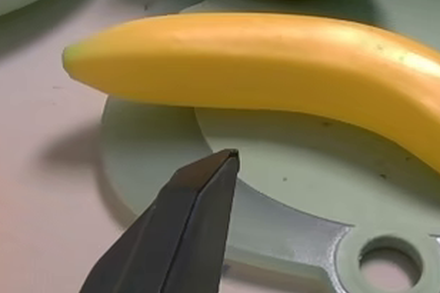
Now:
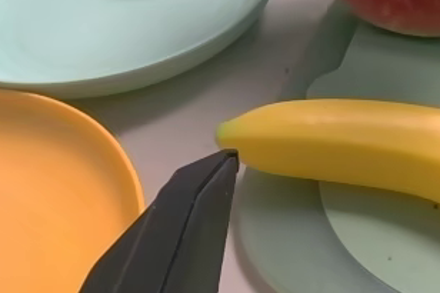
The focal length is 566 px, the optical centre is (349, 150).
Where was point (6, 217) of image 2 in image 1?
out of view
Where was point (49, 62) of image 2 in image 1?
out of view
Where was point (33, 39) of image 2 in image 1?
out of view
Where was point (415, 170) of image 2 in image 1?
[303, 81]
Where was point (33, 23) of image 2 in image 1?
out of view
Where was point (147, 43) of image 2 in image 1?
out of view
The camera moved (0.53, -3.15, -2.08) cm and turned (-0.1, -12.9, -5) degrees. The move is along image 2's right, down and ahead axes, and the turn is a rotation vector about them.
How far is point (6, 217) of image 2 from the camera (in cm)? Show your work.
Same point in image 1: out of view, so can't triangulate
Depth by eye ≈ 23.1 cm
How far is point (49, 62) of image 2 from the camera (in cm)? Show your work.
Same point in image 1: out of view, so can't triangulate
Depth by eye ≈ 29.9 cm
